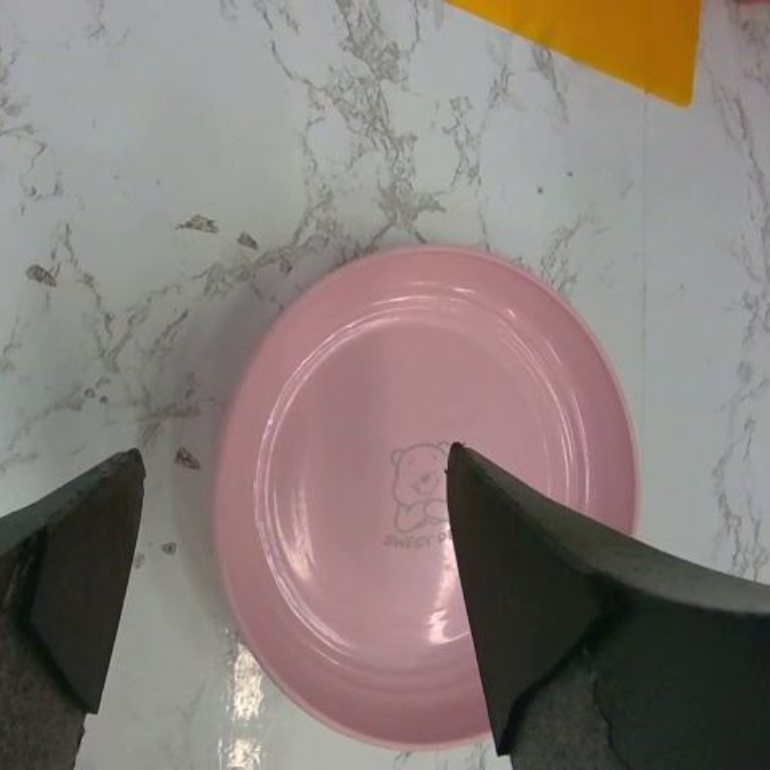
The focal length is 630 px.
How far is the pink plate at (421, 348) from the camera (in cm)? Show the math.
True span ≈ 19.1 cm
Edges: (271, 677), (552, 292)
Span in the image = √((552 - 271)² + (677 - 292)²) = 477 px
Depth = focal length · true span / span in the image = 630 · 19.1 / 477 = 25.2 cm
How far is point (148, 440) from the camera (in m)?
0.234
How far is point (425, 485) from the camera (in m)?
0.275
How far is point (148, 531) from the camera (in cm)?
23.2
